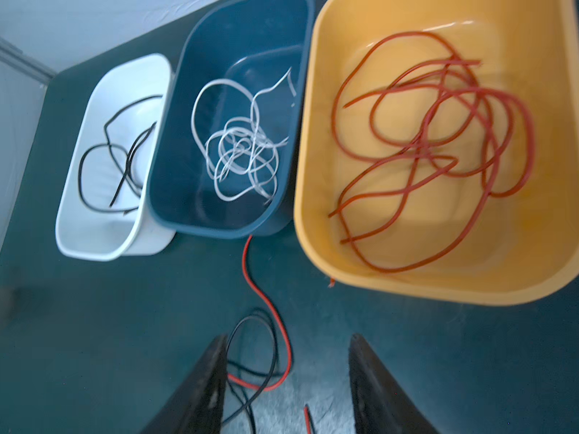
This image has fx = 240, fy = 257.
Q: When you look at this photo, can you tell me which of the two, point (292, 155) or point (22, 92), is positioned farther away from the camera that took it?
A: point (22, 92)
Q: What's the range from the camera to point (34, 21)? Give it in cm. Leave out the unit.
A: 45.5
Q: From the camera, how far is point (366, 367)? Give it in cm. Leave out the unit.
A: 7.6
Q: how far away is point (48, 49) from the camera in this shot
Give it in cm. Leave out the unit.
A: 51.5
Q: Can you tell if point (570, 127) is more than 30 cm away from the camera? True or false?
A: False
